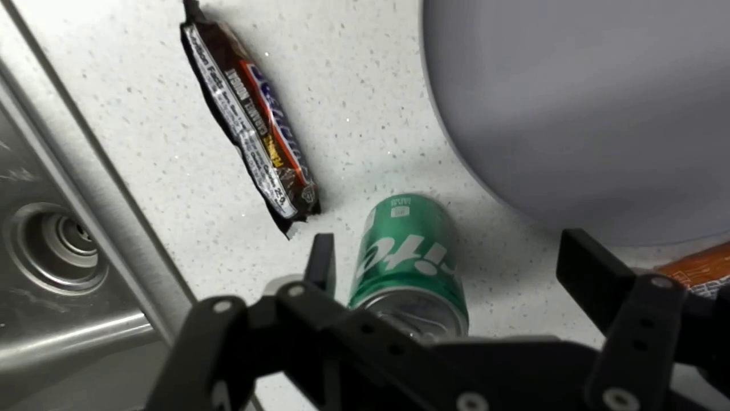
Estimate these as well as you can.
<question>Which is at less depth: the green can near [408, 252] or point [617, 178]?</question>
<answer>The green can near [408, 252].</answer>
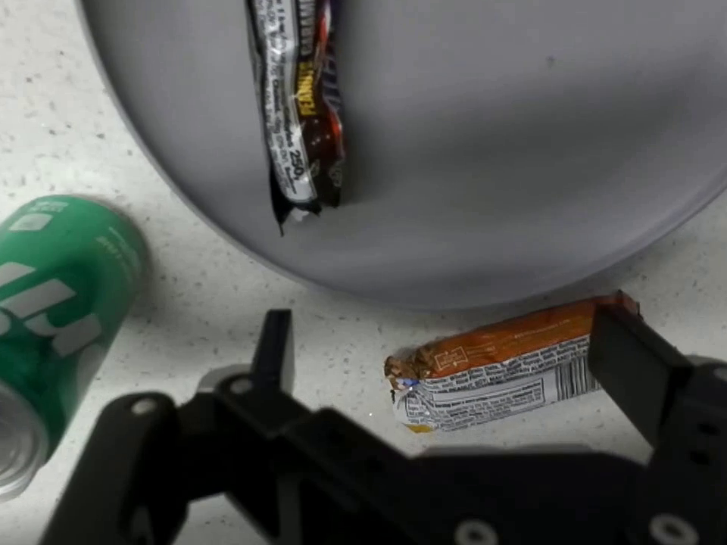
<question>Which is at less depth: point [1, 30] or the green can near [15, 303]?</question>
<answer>The green can near [15, 303].</answer>
